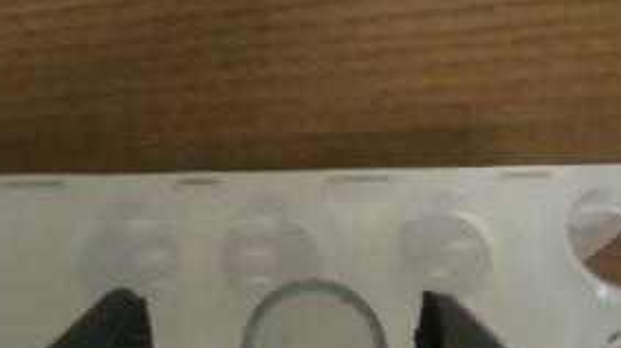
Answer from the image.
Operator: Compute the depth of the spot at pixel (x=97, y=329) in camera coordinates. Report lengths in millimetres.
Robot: 89 mm
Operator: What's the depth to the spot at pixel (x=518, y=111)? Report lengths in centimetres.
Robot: 25.2 cm
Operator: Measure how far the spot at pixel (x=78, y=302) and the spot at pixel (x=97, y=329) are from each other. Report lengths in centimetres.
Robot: 3.7 cm
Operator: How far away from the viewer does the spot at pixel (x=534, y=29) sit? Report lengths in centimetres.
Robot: 26.8 cm
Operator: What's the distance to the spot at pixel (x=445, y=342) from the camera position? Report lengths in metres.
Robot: 0.088 m
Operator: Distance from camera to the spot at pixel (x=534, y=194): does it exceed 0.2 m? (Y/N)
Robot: N
